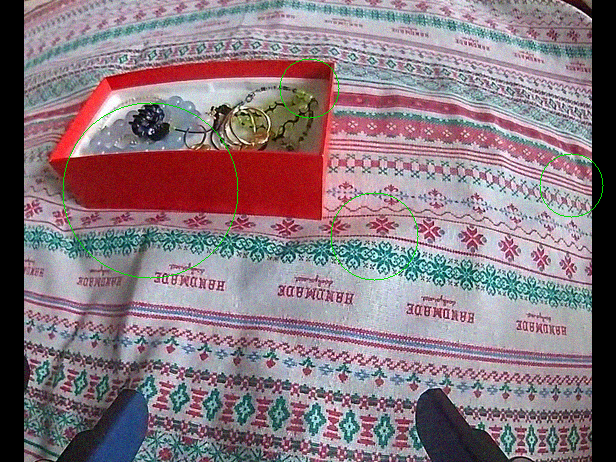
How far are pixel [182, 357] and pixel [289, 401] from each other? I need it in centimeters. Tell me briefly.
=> The Euclidean distance from pixel [182, 357] to pixel [289, 401] measures 6.4cm.
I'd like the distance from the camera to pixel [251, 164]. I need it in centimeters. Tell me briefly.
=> Pixel [251, 164] appears at a camera distance of 18.9cm.
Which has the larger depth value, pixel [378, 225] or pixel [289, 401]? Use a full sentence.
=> Depth comparison of pixel [378, 225] and pixel [289, 401]: the farther is pixel [378, 225].
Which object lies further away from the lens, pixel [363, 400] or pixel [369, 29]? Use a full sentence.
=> Of pixel [363, 400] and pixel [369, 29], the more remote from the camera is pixel [369, 29].
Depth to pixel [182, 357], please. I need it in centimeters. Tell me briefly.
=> The camera's distance to pixel [182, 357] comes out to 17.9cm.
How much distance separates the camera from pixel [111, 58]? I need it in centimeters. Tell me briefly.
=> The camera is separated from pixel [111, 58] by 32.0cm.
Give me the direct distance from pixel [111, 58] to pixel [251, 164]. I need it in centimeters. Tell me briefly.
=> Pixel [111, 58] and pixel [251, 164] sit about 27.6cm from each other.
